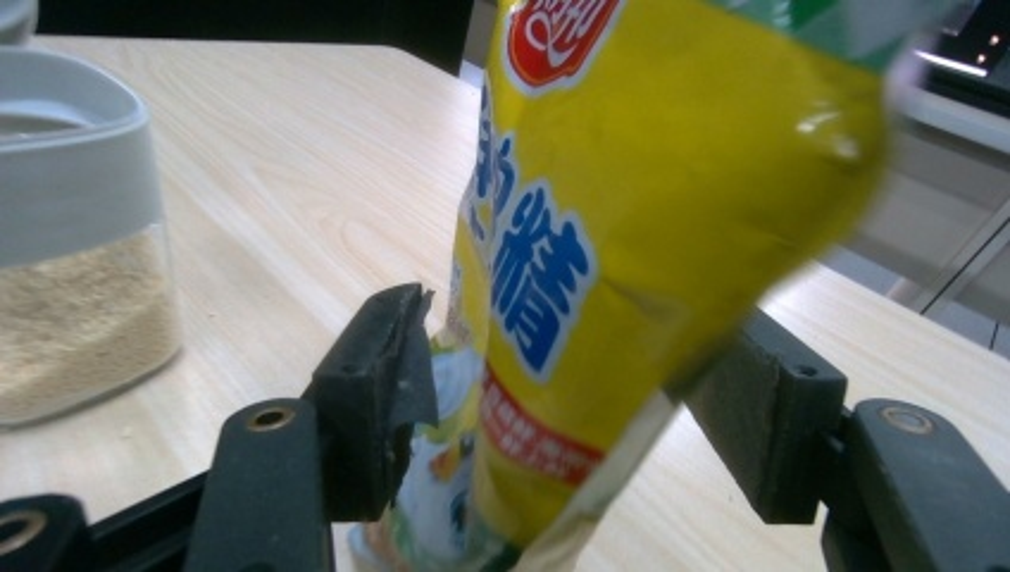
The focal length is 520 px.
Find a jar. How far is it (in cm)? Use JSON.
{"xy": [89, 318], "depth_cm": 17.4}
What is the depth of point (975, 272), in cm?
125.0
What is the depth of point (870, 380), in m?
0.339
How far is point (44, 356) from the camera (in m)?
0.171
